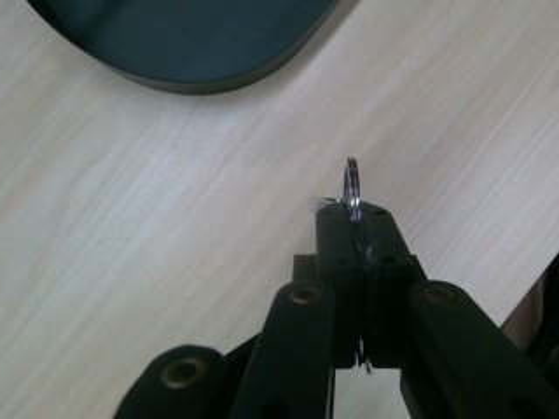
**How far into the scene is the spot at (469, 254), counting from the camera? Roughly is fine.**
22 centimeters

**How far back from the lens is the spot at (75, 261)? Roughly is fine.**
21 centimeters

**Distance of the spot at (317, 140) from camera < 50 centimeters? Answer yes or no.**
yes

